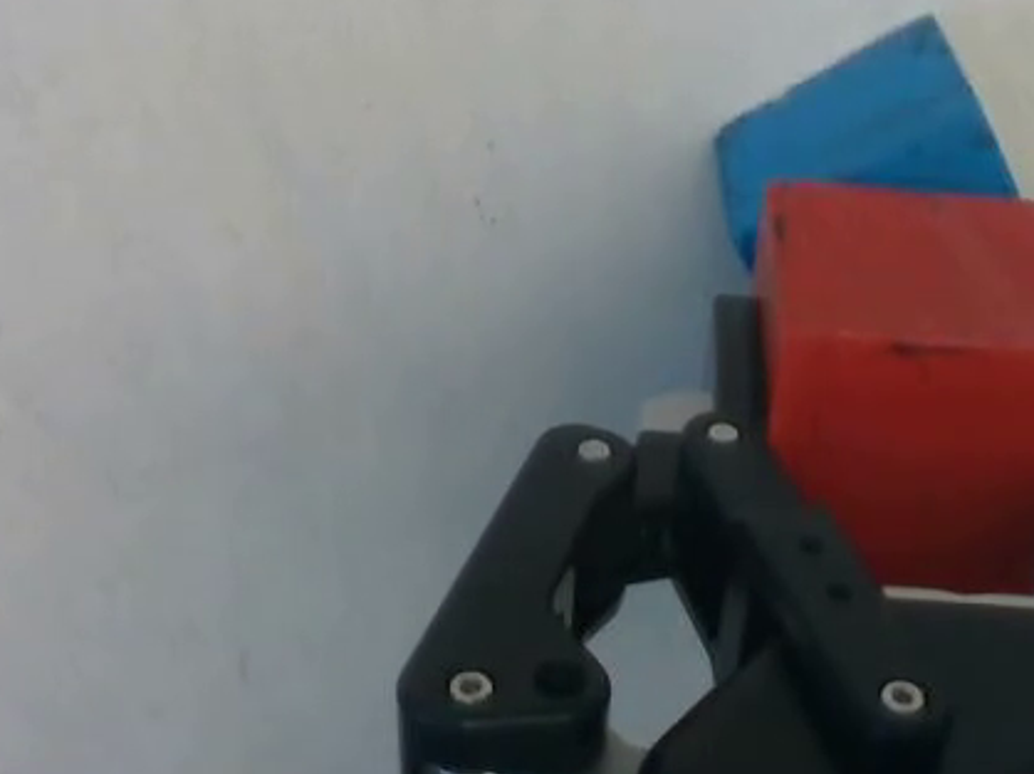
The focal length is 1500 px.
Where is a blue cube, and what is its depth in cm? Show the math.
Position in the image: (867, 134)
Endpoints: (723, 203), (978, 102)
Apparent size = sqrt((978 - 723)^2 + (203 - 102)^2) = 274 px
True size: about 5.0 cm
Distance = focal length * true size / apparent size = 1500 * 5.0 / 274 = 27.4 cm
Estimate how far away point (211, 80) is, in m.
0.299
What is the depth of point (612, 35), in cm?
29.8
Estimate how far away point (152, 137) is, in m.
0.306
